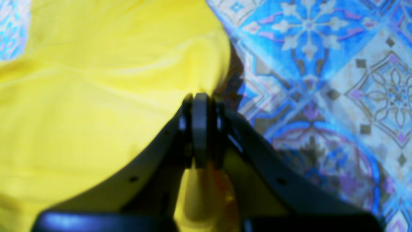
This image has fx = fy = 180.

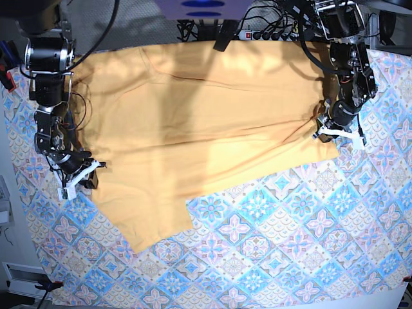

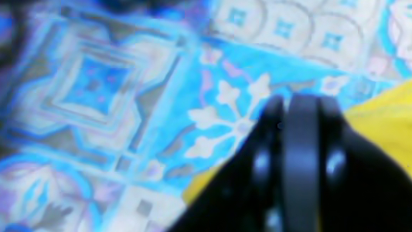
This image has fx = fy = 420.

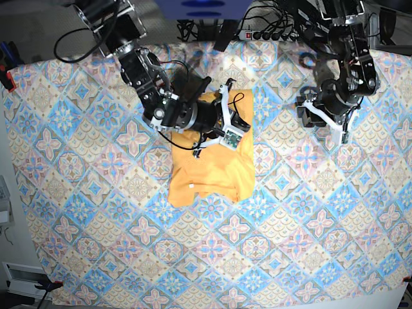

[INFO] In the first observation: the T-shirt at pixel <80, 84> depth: 16 cm
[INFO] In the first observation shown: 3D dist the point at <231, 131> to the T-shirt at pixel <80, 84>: 16 cm
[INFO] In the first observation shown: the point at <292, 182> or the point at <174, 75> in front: The point at <292, 182>
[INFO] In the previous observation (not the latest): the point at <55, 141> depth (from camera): 25 cm
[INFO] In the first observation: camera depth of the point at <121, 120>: 15 cm
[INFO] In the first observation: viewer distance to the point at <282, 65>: 15 cm
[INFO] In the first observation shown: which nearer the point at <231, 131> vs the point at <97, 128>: The point at <231, 131>
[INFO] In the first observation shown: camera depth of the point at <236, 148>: 8 cm
